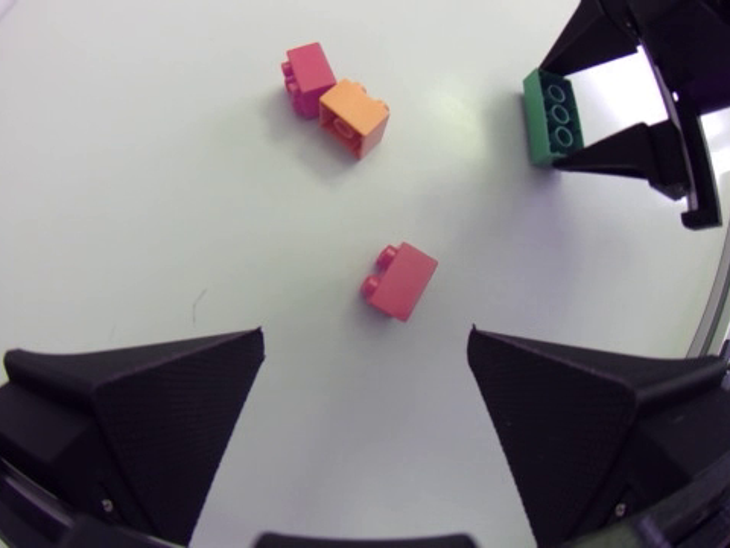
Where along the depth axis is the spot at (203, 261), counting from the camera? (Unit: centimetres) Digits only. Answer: 17.4
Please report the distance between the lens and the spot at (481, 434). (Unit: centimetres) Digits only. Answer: 18.4
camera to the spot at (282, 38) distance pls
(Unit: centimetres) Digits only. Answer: 18.5
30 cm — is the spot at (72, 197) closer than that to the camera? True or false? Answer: true
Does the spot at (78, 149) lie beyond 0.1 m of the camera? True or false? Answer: true
